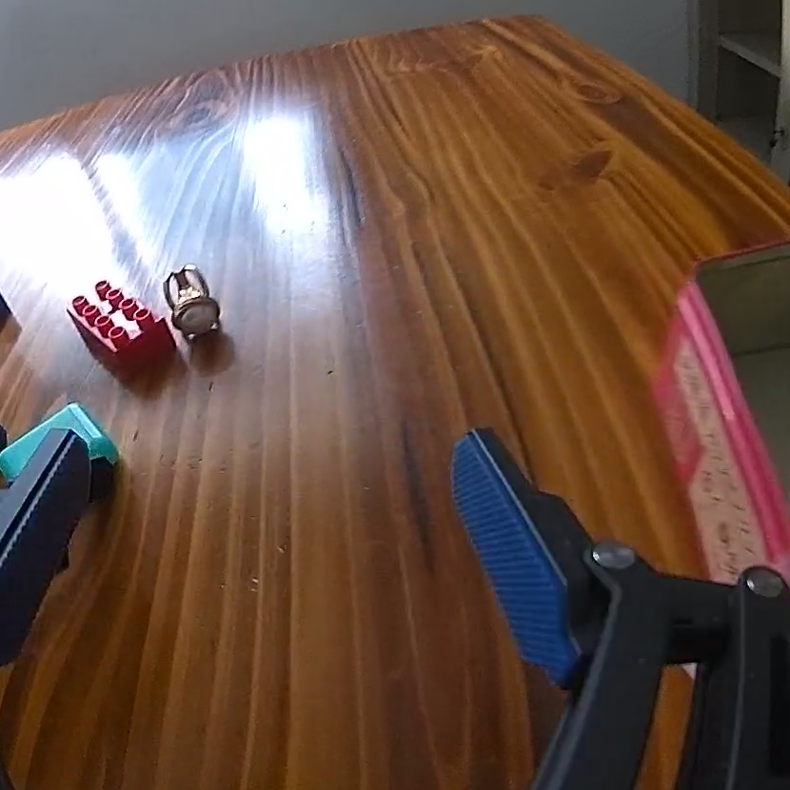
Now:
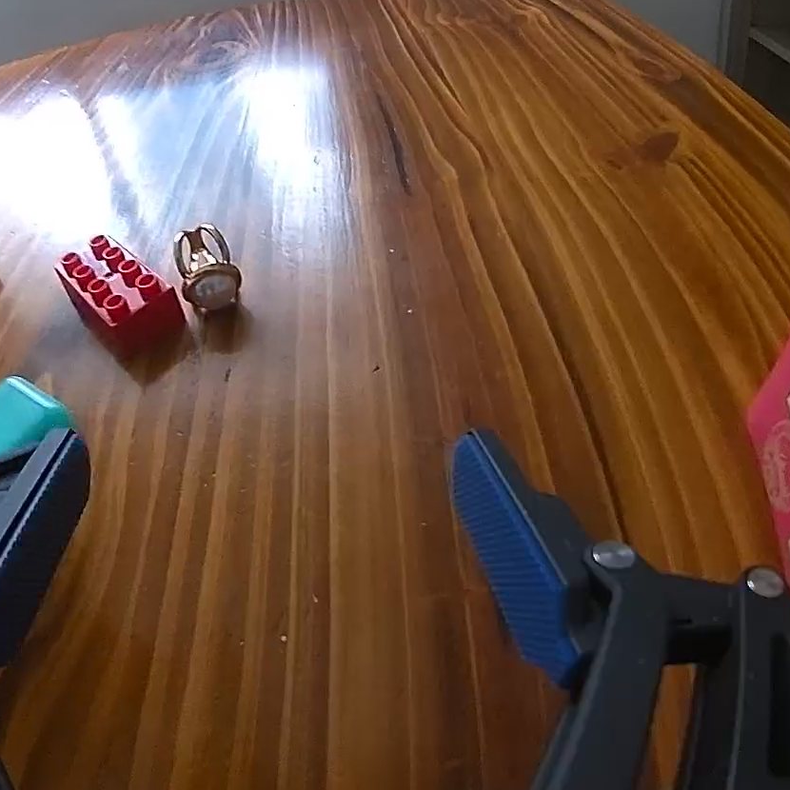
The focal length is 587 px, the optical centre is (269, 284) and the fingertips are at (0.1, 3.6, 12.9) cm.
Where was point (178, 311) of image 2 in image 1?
[169, 338]
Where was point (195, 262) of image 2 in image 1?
[181, 297]
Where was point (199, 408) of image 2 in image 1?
[187, 417]
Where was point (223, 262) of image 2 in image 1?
[203, 295]
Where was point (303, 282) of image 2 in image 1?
[272, 308]
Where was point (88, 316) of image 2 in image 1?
[96, 347]
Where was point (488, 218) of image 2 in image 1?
[429, 243]
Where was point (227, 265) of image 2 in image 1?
[206, 298]
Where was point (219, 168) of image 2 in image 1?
[203, 216]
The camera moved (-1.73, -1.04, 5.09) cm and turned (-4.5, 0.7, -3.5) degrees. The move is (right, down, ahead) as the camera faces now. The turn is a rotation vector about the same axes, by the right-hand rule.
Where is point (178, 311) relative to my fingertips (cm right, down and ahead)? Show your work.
In image 1: (169, 338)
Lens distortion: small
With the camera's turn undone = (169, 338) rotated by (4.5, -0.7, 3.5) degrees = (160, 285)
Disparity in y = 285 - 311 = -26 px
Pixels from centre = 285 - 284 = 1 px
Depth = (focal length · move down - pixels from centre · move ahead) / disparity = (587 · (-1.04) - 1 · 5.09) / (-26) = (-610.48 - 5.09) / (-26) = -615.57 / (-26) = 23.7 cm
Right of the camera = (x - centre x) · depth / focal length = (178 - 269) · 23.7 / 587 = -3.7 cm
Down from the camera = (y - centre y) · depth / focal length = (311 - 284) · 23.7 / 587 = 1.1 cm
From the fingertips = (right, down, depth) - fingertips = (-3.7, 1.1, 23.7) - (0.1, 3.6, 12.9) = (-3.8, -2.5, 10.8) cm
Would the fingertips close on that exact spot? no
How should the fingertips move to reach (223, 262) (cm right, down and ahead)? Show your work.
In image 1: (203, 295)
Lens distortion: small
With the camera's turn undone = (203, 295) rotated by (4.5, -0.7, 3.5) degrees = (196, 245)
Disparity in x = 196 - 223 = -27 px
Pixels from centre = 196 - 269 = -73 px
Depth = (focal length · move right - pixels from centre · move ahead) / disparity = (587 · (-1.73) - (-73) · 5.09) / (-27) = (-1015.51 - (-371.57)) / (-27) = -643.94 / (-27) = 23.8 cm
Right of the camera = (x - centre x) · depth / focal length = (223 - 269) · 23.8 / 587 = -1.9 cm
Down from the camera = (y - centre y) · depth / focal length = (262 - 284) · 23.8 / 587 = -0.9 cm
From the fingertips = (right, down, depth) - fingertips = (-1.9, -0.9, 23.8) - (0.1, 3.6, 12.9) = (-2.0, -4.5, 10.9) cm
Would the fingertips close on that exact spot? no
